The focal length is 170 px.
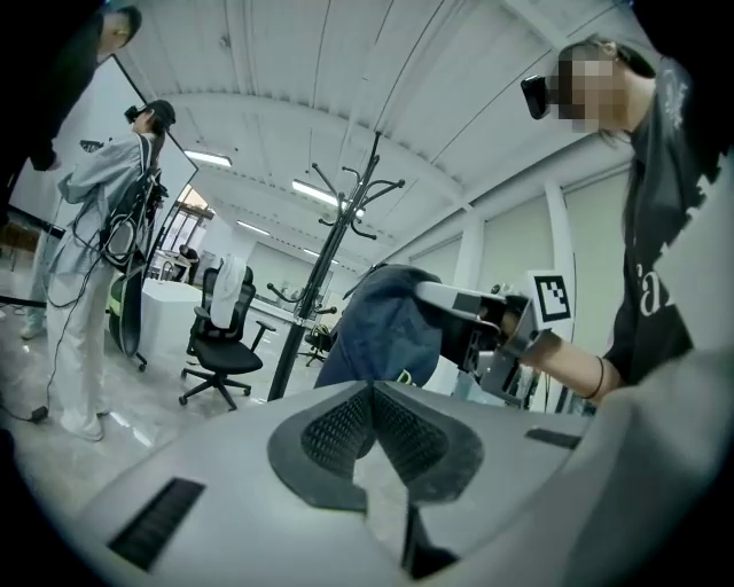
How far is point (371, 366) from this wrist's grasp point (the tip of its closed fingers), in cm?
6.3

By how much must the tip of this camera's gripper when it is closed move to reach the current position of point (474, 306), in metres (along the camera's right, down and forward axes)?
(0.107, -0.038, 0.060)

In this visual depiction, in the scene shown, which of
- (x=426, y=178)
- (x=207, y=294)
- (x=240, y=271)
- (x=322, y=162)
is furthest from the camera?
(x=322, y=162)

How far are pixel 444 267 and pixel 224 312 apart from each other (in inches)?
103.78

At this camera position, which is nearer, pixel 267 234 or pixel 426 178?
pixel 426 178

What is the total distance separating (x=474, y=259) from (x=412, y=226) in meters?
1.631

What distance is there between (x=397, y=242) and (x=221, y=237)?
4.836 m

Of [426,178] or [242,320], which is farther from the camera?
[426,178]

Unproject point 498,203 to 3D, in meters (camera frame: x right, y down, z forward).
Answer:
(1.357, -0.935, 1.435)

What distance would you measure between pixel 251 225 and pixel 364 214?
324.8 cm

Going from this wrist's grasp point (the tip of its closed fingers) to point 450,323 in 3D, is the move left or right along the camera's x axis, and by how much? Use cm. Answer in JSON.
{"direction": "right", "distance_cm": 9.6}

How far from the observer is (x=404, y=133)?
1.404 meters

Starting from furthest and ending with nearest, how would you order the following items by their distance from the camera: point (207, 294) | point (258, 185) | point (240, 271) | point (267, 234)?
point (267, 234), point (258, 185), point (240, 271), point (207, 294)

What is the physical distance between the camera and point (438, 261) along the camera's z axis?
2532 mm

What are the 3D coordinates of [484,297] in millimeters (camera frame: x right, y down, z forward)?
(128, 5, 170)

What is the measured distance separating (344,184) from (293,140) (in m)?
0.981

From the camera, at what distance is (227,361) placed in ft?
3.286

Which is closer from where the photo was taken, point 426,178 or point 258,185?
point 426,178

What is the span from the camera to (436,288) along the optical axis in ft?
0.639

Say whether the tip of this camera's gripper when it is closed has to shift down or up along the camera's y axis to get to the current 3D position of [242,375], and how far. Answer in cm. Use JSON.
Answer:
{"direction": "down", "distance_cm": 87.6}

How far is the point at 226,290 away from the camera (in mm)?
1222

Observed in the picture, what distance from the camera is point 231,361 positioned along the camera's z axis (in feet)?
3.365

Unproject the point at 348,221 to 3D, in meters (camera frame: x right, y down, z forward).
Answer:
(-0.073, -0.258, 0.598)

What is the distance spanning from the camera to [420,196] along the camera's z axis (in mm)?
2217

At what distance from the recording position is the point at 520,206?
128.7 centimetres

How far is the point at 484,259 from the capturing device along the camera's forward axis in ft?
5.282

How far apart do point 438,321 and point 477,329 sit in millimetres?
49
